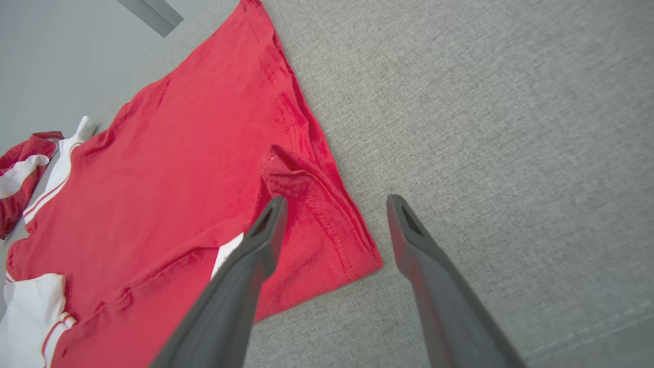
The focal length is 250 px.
Depth-wise, of pixel (274,319) and pixel (238,116), the nearer is pixel (274,319).
The distance between the lens and pixel (265,56) is 7.5 inches.
Pixel (63,211) appears at a camera distance of 11.2 inches.
The distance between the lens and pixel (197,154) is 8.0 inches.
The scene depth at pixel (344,225) is 5.4 inches.
